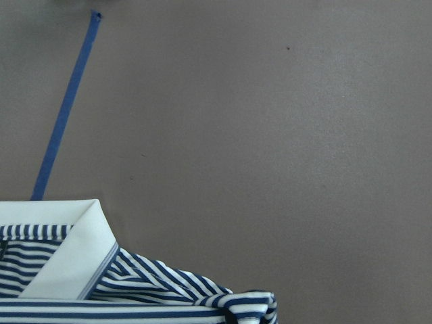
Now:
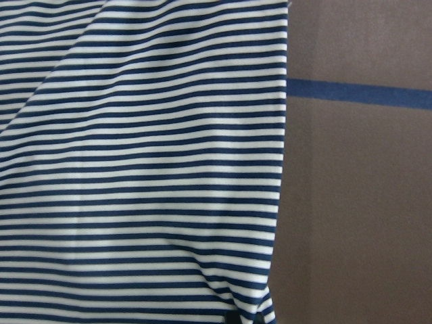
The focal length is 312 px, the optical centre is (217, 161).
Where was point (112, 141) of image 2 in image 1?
out of view
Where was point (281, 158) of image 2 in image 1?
out of view
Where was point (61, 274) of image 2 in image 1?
out of view
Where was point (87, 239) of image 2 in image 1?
out of view
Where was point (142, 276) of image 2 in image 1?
out of view
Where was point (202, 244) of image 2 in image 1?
out of view
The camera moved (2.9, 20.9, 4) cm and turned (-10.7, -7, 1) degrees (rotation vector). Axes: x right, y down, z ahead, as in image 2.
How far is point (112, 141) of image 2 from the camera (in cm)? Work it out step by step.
Match in image 1: out of view, so can't triangulate
Estimated depth ~ 17.8 cm
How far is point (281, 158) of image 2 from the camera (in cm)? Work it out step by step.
Match in image 1: out of view, so can't triangulate
Estimated depth ~ 15.8 cm
